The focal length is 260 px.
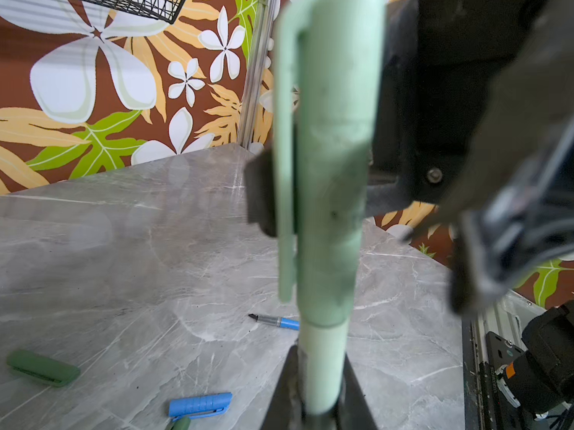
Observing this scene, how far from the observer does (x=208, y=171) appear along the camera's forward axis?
2.076 feet

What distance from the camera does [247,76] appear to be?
28.81 inches

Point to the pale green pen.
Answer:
[322,359]

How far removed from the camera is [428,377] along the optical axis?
1.160 feet

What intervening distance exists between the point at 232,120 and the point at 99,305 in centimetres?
56.9

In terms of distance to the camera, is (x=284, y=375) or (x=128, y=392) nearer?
(x=284, y=375)

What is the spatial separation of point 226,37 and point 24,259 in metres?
0.537

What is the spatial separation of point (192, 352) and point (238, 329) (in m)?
0.059

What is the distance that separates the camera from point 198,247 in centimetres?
44.1

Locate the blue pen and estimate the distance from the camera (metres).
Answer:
[275, 319], 0.361 metres

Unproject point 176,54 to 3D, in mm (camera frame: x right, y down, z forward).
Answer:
(-215, -299, 543)

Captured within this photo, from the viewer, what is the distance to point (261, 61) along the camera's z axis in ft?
2.328

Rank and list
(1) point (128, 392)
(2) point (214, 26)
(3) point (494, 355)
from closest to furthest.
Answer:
(1) point (128, 392) → (3) point (494, 355) → (2) point (214, 26)

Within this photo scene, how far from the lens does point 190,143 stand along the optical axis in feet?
2.230

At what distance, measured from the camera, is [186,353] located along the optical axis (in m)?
0.310

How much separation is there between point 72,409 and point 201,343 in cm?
11.5

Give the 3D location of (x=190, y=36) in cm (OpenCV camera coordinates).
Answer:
(-19.1, -33.7, 54.8)

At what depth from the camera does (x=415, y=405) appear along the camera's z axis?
31.9 centimetres

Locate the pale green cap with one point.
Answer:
(331, 149)

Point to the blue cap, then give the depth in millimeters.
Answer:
(200, 404), 266 millimeters

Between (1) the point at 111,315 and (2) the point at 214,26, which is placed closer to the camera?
(1) the point at 111,315
